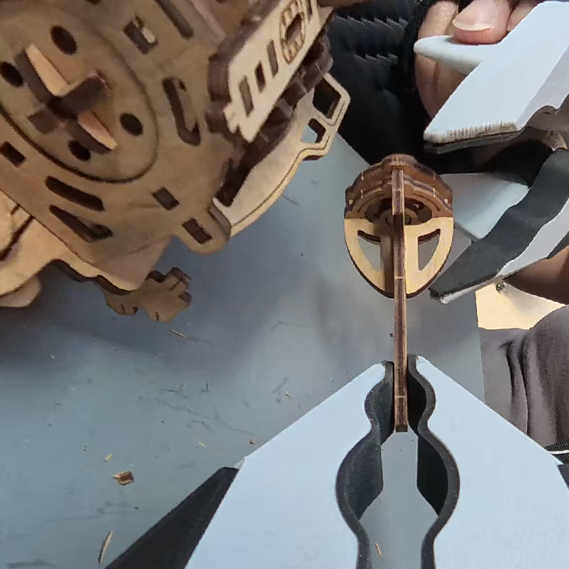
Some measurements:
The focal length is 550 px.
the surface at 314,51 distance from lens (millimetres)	129
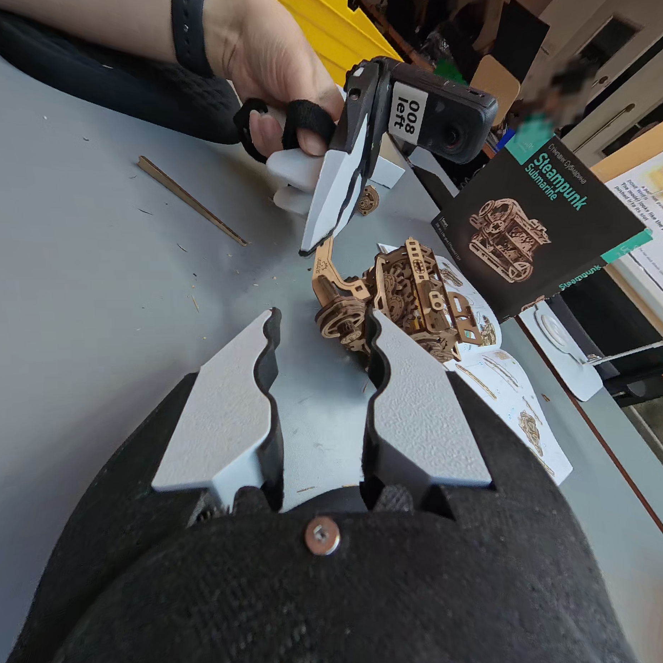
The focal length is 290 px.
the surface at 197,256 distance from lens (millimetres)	203
